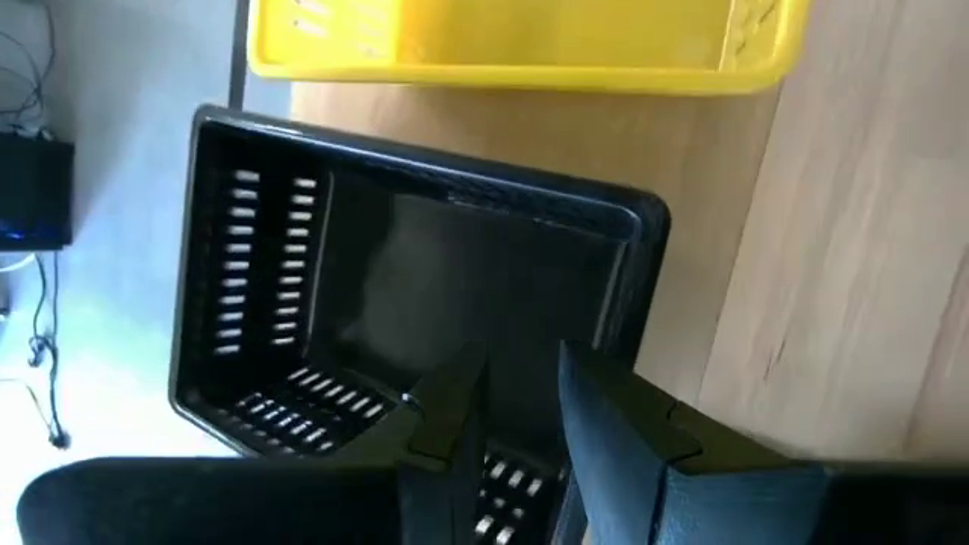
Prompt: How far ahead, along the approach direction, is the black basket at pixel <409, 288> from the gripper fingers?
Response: 10.7 cm

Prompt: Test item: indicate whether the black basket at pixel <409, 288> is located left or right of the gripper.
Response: left

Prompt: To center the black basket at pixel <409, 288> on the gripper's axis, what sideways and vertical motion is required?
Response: left: 4.5 cm / down: 2.4 cm

